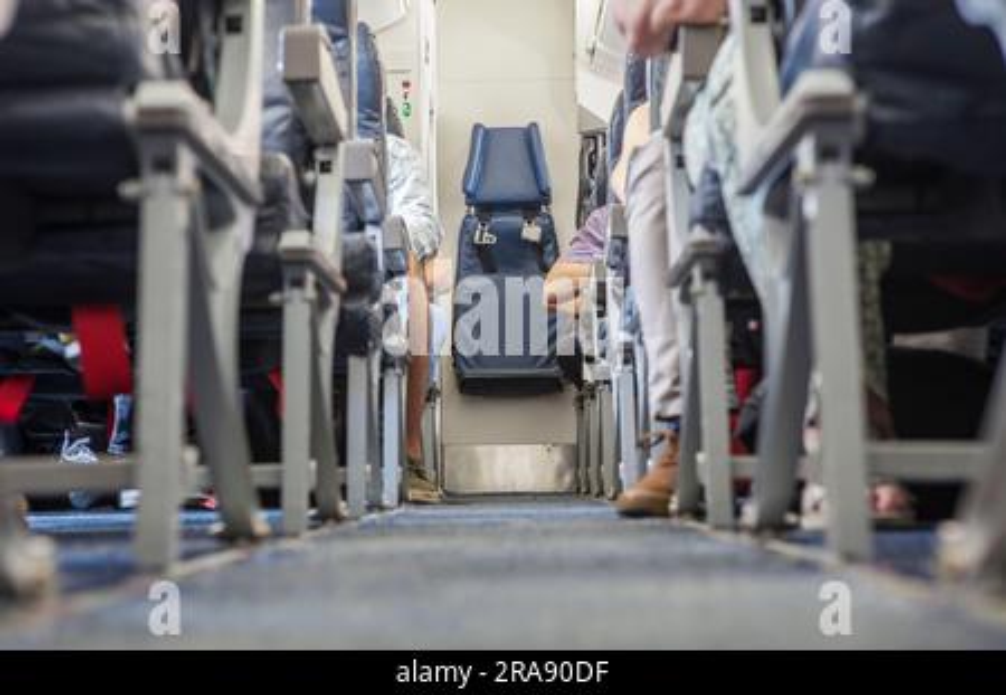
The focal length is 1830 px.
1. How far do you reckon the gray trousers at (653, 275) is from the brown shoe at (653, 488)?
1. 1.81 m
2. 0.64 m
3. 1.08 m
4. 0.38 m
4
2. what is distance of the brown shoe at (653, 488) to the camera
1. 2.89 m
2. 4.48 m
1
